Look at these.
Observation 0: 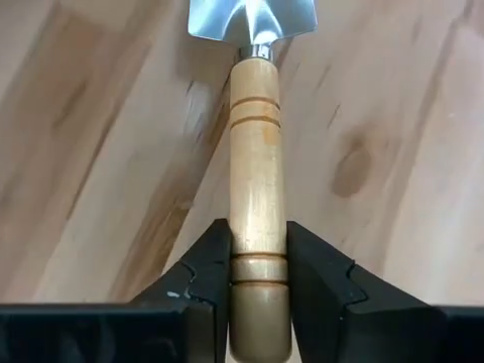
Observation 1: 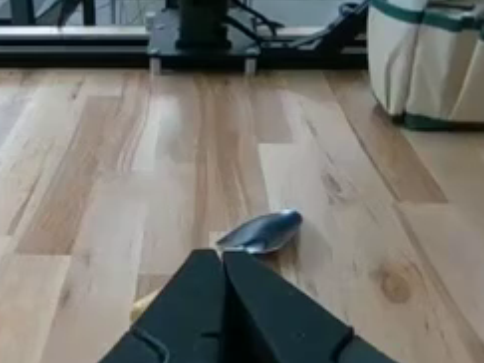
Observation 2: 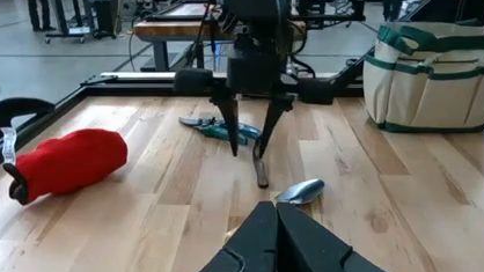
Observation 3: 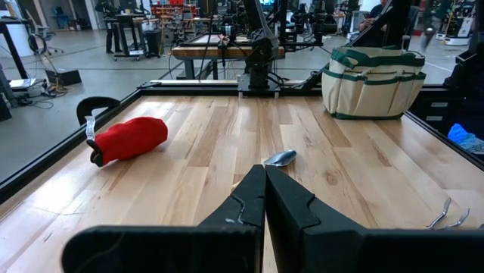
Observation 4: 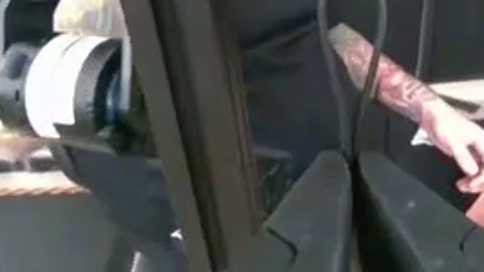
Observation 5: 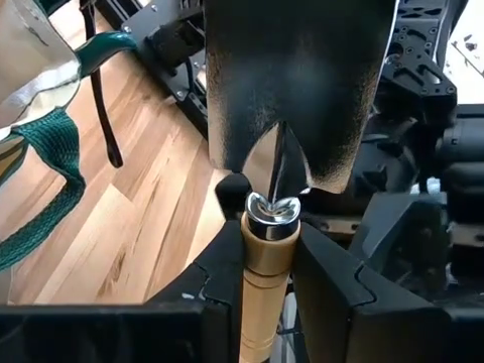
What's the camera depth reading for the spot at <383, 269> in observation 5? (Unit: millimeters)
159 millimeters
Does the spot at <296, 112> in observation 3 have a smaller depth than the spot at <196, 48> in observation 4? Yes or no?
No
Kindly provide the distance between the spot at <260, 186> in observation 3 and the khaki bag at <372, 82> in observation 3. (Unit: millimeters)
537 millimeters
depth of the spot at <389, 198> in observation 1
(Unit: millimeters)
500 millimeters
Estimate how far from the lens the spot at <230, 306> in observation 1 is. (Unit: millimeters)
86 millimeters
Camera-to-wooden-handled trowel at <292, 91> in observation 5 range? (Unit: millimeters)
80 millimeters
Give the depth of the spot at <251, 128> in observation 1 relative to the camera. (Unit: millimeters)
607 millimeters
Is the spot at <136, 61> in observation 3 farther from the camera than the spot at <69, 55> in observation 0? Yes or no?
Yes
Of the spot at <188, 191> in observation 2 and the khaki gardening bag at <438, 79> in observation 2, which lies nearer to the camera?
The spot at <188, 191> in observation 2
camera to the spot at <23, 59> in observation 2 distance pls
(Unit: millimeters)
3811 millimeters
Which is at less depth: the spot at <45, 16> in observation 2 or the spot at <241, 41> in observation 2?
The spot at <241, 41> in observation 2
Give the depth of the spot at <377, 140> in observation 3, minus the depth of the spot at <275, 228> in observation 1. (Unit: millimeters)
73 millimeters
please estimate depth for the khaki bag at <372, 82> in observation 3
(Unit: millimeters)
524 millimeters
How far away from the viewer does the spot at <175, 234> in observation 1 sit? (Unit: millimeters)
438 millimeters
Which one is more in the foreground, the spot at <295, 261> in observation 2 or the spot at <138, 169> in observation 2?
The spot at <295, 261> in observation 2
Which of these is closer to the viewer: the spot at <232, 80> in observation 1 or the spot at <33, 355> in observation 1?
The spot at <33, 355> in observation 1
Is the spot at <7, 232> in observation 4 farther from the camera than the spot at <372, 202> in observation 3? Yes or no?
Yes
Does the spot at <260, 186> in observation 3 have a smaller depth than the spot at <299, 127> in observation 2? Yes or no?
Yes
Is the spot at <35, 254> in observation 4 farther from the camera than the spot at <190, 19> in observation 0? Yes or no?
Yes
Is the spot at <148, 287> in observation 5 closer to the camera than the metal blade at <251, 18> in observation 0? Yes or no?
No
